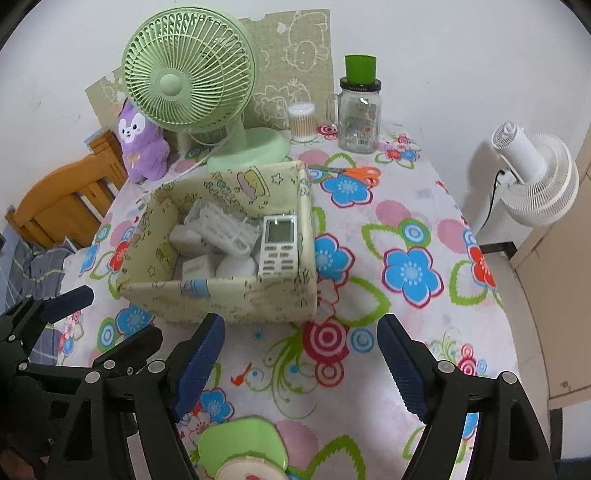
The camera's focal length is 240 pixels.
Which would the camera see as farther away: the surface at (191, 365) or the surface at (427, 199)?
The farther one is the surface at (427, 199).
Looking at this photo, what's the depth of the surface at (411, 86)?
Approximately 439 mm.
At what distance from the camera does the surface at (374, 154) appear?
Somewhere near 430 mm.
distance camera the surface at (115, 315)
Looks like 281 mm.
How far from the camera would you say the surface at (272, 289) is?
185 mm, roughly.
